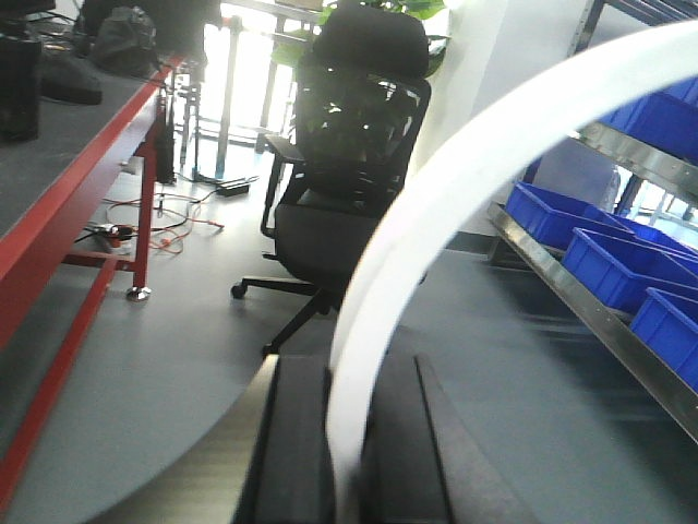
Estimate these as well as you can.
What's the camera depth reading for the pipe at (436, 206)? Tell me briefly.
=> Maybe 0.08 m.
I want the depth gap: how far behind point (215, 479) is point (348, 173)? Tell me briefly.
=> It's 1.96 m deeper.
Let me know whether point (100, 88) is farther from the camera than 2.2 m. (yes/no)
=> no
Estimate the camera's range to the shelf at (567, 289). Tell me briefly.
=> About 2.03 m from the camera.
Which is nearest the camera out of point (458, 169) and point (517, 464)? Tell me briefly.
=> Point (458, 169) is the nearer one.
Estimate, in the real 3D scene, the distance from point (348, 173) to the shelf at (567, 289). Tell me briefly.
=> 0.92 m
